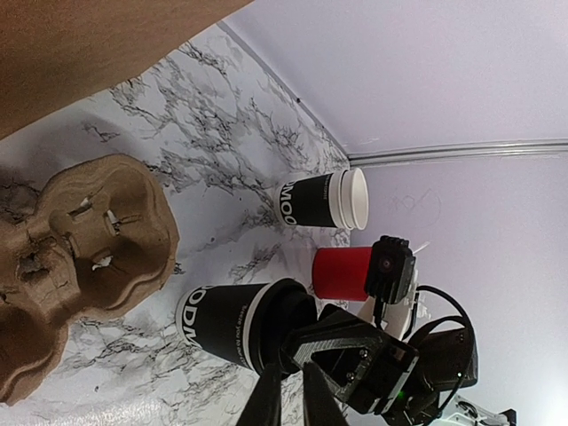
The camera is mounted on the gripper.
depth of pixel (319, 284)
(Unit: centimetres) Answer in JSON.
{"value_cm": 55.5}
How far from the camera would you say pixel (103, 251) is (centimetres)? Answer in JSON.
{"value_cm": 20.7}
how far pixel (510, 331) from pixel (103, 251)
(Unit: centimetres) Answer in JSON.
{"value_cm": 85.9}
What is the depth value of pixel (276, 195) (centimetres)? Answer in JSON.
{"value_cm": 44.9}
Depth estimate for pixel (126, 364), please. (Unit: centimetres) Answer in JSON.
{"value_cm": 21.5}
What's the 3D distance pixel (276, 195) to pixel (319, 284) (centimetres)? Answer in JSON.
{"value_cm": 20.5}
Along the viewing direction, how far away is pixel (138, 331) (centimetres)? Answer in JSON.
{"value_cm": 23.2}
